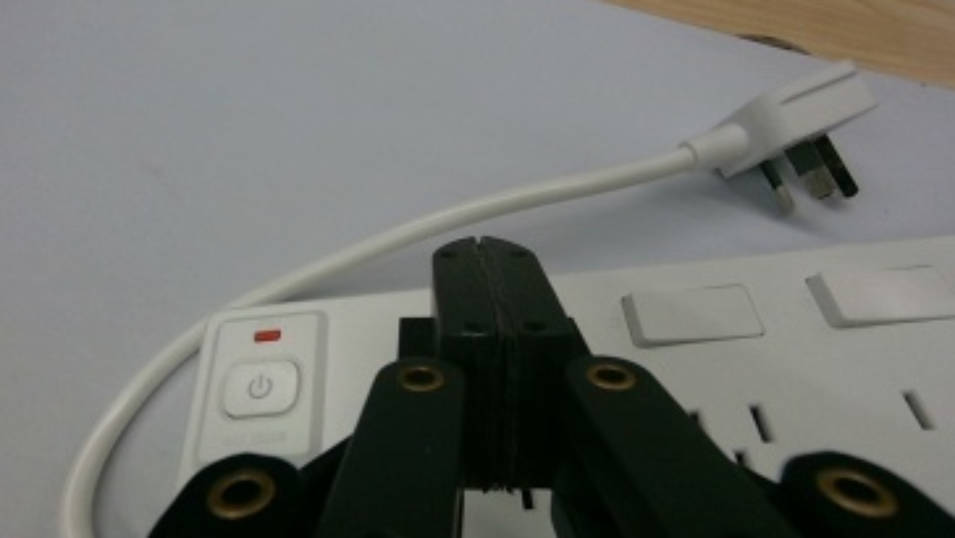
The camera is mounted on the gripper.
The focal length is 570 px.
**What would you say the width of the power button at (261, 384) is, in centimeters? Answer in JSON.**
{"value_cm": 1.2}

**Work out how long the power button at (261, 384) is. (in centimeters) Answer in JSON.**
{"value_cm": 1.8}

